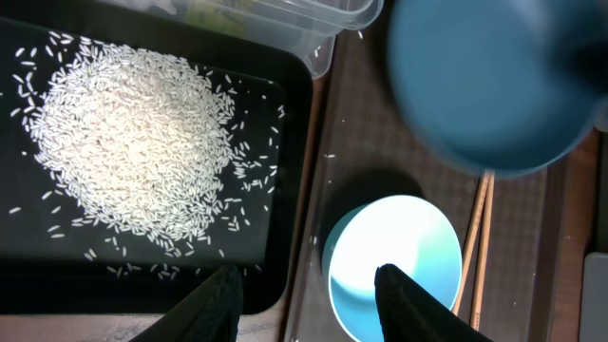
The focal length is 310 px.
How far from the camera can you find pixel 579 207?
375 millimetres

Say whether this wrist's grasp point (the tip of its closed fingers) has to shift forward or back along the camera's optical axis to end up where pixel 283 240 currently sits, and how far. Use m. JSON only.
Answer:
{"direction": "forward", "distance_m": 0.145}

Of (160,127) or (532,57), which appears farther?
(532,57)

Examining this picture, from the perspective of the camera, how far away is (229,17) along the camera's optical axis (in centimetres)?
18.9

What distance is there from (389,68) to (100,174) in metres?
0.257

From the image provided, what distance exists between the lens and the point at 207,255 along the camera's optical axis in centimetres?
24.0

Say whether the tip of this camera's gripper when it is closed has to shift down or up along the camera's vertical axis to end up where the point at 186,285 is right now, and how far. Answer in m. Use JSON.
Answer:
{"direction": "down", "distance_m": 0.053}

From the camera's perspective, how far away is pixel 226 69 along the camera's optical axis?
24.6 centimetres

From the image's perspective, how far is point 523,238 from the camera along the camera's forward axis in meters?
0.343

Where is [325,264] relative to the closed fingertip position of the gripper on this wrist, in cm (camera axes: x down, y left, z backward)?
(4.1, -1.6, -15.3)

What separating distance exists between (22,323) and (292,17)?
266 millimetres

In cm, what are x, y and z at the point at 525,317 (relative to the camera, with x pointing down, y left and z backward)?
(16.4, -24.7, -34.3)

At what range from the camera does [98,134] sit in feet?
0.710

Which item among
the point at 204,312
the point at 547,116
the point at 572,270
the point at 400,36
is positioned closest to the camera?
the point at 204,312

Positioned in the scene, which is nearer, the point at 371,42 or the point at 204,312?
the point at 204,312

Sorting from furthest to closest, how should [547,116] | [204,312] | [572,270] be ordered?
[572,270] > [547,116] > [204,312]

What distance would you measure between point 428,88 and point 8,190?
0.328m

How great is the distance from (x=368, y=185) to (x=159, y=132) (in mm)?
180

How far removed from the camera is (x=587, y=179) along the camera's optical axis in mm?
380

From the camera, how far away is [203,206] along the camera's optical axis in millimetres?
239

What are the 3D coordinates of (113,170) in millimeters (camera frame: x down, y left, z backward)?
(-1, 138, -220)

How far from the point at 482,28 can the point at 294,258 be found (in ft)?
0.901

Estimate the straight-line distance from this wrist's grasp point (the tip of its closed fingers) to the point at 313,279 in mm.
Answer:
182

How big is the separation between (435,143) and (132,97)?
24.7cm

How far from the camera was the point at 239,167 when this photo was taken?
0.248m

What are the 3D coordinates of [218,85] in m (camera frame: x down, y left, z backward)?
(-0.068, 0.069, -0.244)
